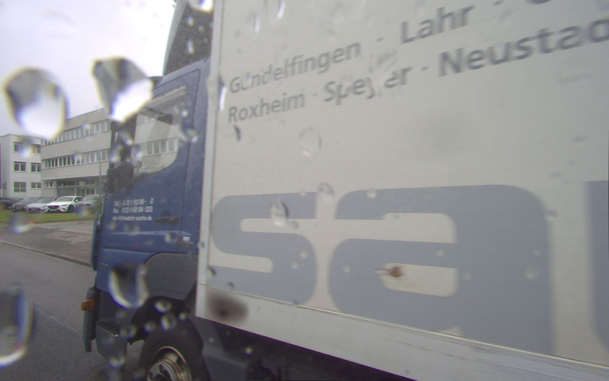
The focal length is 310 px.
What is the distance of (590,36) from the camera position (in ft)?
3.52

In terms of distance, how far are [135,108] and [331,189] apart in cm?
182

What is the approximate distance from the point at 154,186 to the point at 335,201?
1396 mm

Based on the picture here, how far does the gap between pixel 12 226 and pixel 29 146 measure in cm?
6013

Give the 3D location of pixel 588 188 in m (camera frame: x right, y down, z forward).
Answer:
(0.96, -0.03, 1.06)

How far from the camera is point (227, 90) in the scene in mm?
1440

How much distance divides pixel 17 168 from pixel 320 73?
87348 mm

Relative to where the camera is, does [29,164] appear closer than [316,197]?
No

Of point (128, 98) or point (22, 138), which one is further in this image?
point (22, 138)

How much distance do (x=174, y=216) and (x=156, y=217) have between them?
22 centimetres

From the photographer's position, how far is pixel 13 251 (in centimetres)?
930

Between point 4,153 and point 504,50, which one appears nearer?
point 504,50

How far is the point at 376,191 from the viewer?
1.17 metres

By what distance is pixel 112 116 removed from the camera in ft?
7.48

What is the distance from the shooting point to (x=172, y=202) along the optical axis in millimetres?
2086

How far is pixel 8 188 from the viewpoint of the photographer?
60.1 metres

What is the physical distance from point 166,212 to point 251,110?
1.01 meters

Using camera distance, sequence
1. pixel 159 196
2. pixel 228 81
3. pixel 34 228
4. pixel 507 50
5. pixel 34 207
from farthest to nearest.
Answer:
pixel 34 207
pixel 34 228
pixel 159 196
pixel 228 81
pixel 507 50

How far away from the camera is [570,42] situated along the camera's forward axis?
1111 millimetres

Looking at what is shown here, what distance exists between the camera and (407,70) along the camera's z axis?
3.82ft

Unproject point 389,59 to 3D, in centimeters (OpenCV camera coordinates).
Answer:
(32, -50, 119)

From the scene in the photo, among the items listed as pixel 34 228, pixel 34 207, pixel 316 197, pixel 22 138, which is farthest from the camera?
pixel 22 138

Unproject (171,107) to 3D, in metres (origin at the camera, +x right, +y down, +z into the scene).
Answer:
(-1.13, -0.73, 2.65)
